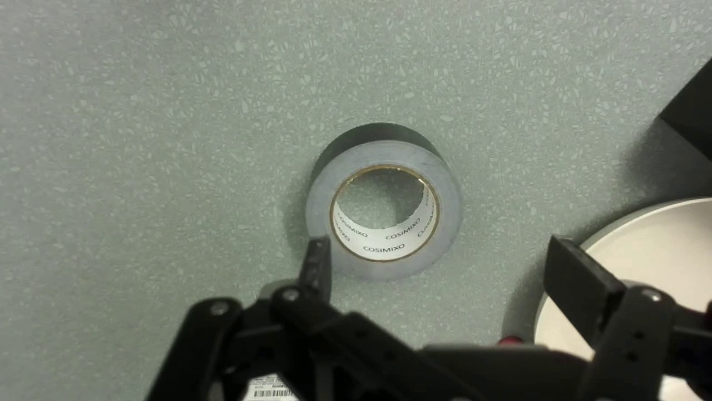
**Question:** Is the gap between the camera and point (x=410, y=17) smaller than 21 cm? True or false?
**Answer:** False

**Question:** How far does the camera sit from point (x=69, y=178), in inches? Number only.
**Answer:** 13.5

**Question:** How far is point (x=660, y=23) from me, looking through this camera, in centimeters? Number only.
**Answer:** 30.3

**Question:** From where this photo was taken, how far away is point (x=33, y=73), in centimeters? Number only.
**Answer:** 30.6

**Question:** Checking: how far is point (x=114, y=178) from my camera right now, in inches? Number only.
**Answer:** 13.6

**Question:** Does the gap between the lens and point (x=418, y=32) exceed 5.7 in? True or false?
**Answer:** True

